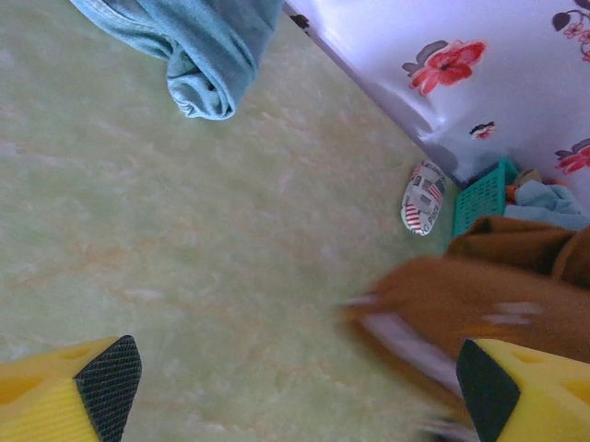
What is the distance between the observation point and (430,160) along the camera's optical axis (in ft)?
2.268

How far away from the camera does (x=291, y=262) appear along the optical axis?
0.396m

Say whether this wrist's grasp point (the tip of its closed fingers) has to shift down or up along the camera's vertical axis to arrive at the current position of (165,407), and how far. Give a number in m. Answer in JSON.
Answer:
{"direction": "down", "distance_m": 0.113}

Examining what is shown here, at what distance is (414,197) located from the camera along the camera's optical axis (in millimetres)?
564

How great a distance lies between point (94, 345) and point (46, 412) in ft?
0.063

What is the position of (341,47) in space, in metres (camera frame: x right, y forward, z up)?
(0.072, 0.561, 0.270)

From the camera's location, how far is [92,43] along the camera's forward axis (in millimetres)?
313

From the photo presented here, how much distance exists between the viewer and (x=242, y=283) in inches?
13.76

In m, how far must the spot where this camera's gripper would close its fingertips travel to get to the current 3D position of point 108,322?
0.224

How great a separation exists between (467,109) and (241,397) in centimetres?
56.7

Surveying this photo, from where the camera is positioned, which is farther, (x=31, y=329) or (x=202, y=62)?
(x=202, y=62)

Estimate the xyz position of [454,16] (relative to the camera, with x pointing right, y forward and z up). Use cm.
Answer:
(21.9, 49.4, 28.2)

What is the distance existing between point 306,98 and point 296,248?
0.213 m

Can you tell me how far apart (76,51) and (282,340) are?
320 millimetres

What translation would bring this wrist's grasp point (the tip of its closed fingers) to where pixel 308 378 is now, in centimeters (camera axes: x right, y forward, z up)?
(1.3, 27.4, -13.1)

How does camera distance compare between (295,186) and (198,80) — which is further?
(295,186)

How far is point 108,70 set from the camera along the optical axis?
0.316 meters

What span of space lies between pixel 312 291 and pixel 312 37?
0.390 meters

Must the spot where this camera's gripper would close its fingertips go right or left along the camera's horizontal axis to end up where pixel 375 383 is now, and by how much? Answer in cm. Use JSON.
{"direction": "right", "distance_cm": 9.6}

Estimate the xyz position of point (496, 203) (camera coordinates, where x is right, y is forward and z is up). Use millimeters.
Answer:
(332, 594, 29)

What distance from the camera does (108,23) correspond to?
1.039 ft

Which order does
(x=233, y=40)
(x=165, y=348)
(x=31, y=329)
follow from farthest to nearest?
1. (x=233, y=40)
2. (x=165, y=348)
3. (x=31, y=329)

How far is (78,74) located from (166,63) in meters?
0.086

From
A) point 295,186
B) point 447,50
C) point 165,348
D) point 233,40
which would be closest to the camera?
point 165,348

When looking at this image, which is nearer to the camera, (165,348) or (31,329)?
(31,329)

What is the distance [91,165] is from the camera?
28.7cm

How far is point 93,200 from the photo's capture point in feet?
0.922
